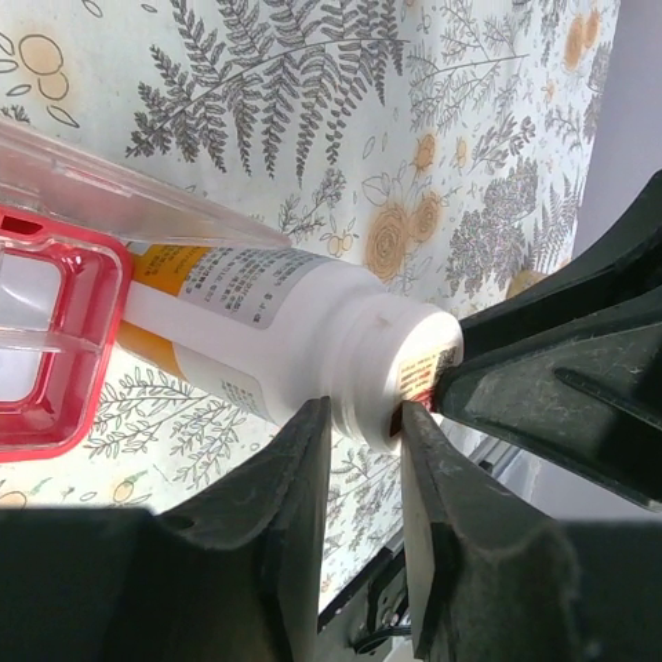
**I need the width of the bottle. Give it in centimetres. Return JSON.**
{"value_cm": 4.5}

**Tell me the distance from the camera to the bottle. Give it in centimetres. Return JSON.**
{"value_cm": 14.5}

